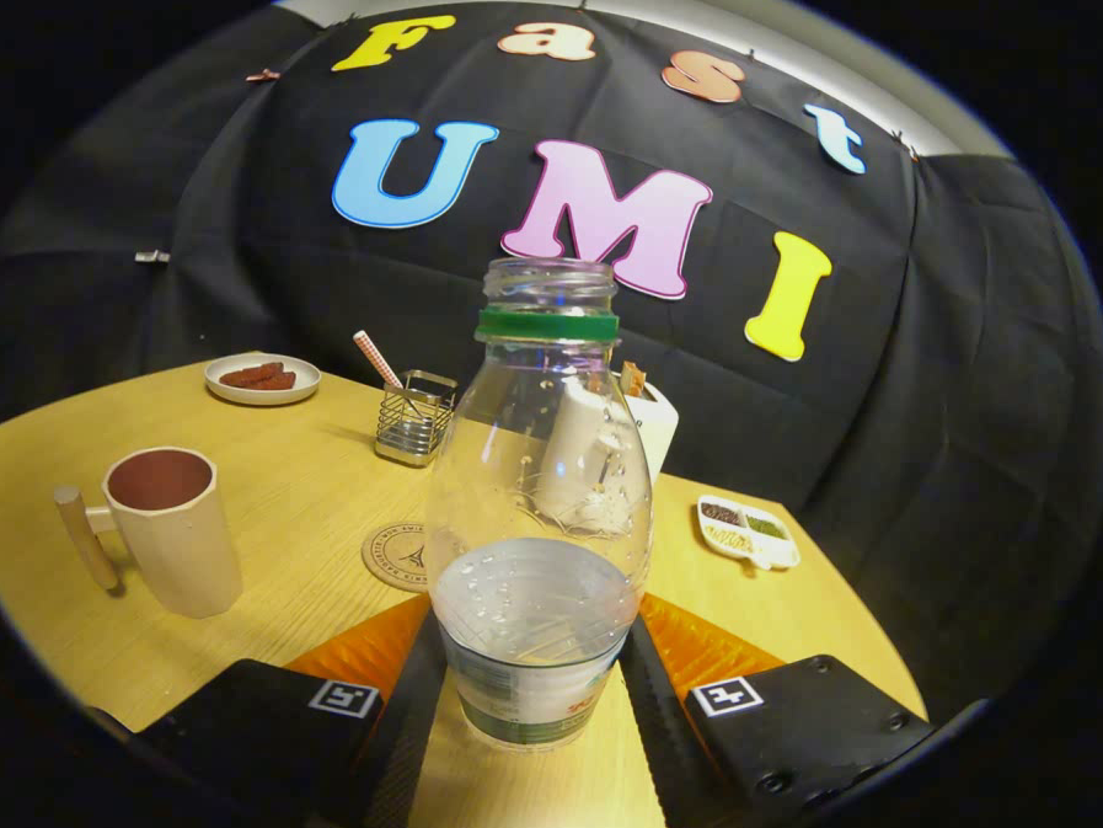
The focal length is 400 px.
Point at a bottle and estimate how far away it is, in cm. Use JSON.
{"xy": [540, 489], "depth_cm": 8.9}
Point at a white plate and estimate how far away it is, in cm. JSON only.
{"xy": [250, 396], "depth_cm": 49.4}
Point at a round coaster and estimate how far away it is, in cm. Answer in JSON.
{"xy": [392, 550], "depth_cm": 26.6}
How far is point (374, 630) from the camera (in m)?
0.104
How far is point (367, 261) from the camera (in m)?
0.651
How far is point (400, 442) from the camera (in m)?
0.422
